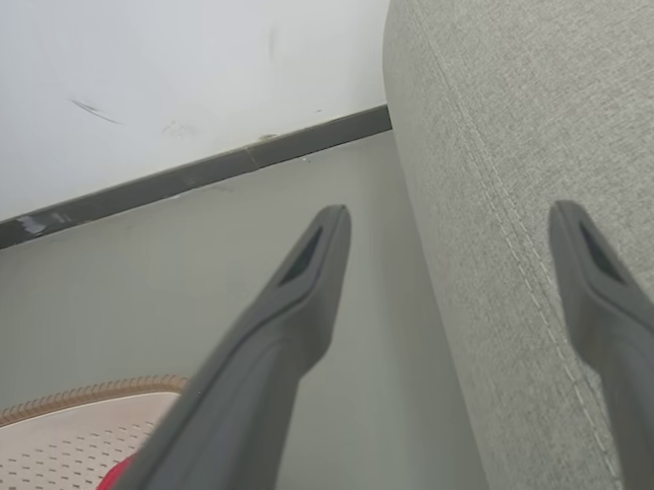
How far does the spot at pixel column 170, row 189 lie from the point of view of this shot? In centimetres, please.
85.3
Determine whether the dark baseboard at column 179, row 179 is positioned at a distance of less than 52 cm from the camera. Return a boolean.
False
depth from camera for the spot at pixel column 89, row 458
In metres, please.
0.506
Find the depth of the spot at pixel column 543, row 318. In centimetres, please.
16.0
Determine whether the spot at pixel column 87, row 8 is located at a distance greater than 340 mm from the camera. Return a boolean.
True
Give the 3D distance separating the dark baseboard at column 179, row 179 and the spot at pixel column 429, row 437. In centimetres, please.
56.4
